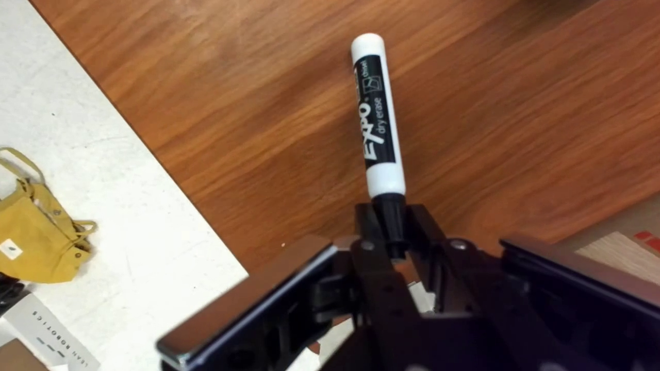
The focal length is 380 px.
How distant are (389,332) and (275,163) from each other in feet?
0.561

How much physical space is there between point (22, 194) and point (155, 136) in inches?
40.96

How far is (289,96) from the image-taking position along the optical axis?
0.735 ft

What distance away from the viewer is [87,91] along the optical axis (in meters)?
0.950

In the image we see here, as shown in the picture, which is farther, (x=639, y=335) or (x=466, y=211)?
(x=466, y=211)

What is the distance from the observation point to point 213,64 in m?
0.220

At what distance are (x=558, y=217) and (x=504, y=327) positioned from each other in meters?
0.196

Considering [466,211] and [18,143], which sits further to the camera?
[18,143]

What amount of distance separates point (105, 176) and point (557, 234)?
1082mm

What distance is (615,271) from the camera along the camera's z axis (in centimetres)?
10.6

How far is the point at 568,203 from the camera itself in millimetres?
241

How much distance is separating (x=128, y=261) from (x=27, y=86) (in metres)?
0.522

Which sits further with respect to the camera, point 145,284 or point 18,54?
point 145,284

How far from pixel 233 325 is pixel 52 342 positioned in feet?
4.631

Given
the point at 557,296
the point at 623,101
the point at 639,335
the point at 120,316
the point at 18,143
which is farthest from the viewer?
the point at 120,316

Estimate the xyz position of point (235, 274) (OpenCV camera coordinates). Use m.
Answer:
(-0.280, 0.258, 1.104)

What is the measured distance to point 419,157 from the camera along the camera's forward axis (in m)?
0.234

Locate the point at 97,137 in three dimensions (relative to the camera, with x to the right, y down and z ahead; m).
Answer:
(-0.610, -0.128, 0.988)

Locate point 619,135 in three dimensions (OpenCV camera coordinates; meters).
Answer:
(0.171, -0.030, 0.225)

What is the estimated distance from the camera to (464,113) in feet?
0.734

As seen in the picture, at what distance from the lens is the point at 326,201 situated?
0.807ft

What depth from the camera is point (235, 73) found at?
221 mm

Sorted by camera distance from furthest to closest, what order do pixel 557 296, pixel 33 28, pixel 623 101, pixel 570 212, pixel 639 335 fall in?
pixel 33 28, pixel 570 212, pixel 623 101, pixel 557 296, pixel 639 335
